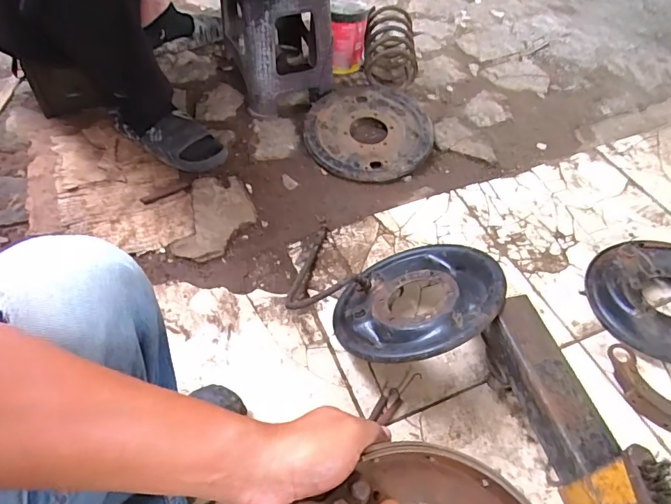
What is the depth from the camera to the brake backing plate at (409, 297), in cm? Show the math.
Opposite edges: (334, 334), (503, 273)
True size across the line of sight ≈ 28.7 cm
Size in the image = sqrt((503 - 334)^2 + (334 - 273)^2) = 180 px
Focal length ≈ 460 px
Distance = focal length * true size / size in the image = 460 * 28.7 / 180 = 73.3 cm
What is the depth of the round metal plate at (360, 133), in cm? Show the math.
Opposite edges: (302, 133), (433, 133)
True size across the line of sight ≈ 32.3 cm
Size in the image = 433 - 302 = 131 px
Distance = focal length * true size / size in the image = 460 * 32.3 / 131 = 113.4 cm
